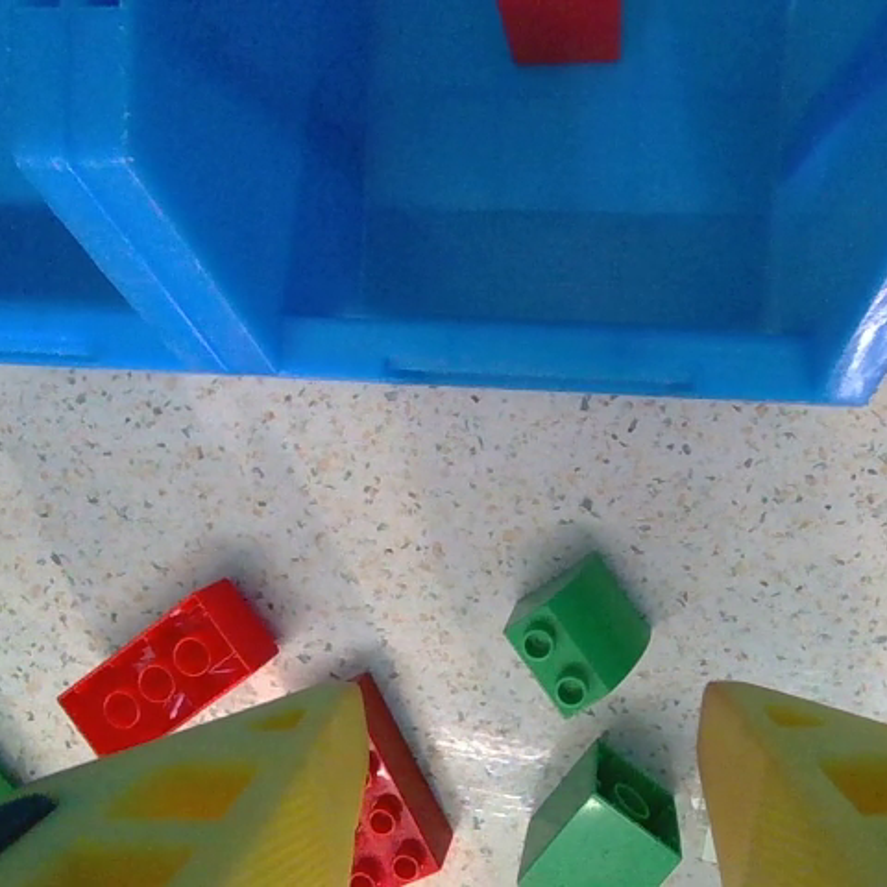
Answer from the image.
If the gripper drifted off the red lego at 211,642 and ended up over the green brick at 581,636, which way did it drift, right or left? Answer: Right.
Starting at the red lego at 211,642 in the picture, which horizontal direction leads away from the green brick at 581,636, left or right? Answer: Left.
